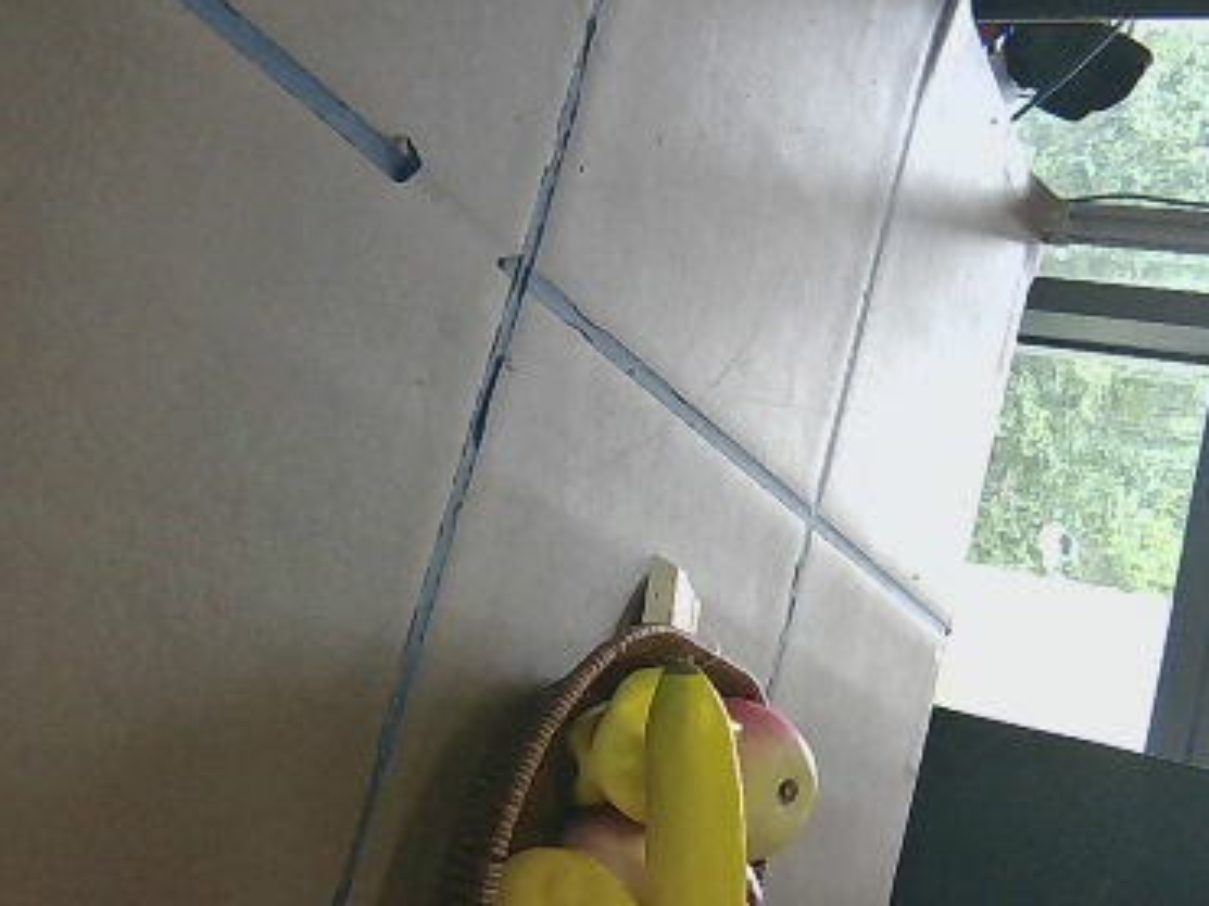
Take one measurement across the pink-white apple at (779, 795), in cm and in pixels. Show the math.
True span ≈ 6.9 cm
Opposite edges: (768, 710), (786, 845)
Apparent span = sqrt((786 - 768)^2 + (845 - 710)^2) = 136 px
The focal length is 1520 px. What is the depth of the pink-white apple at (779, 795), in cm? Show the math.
Depth = focal length * true span / apparent span = 1520 * 6.9 / 136 = 77.1 cm
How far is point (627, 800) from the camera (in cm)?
65.8
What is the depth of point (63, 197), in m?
0.409
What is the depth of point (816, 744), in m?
1.049
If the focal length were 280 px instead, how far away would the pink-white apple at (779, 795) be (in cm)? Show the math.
Depth = focal length * true span / apparent span = 280 * 6.9 / 136 = 14.2 cm
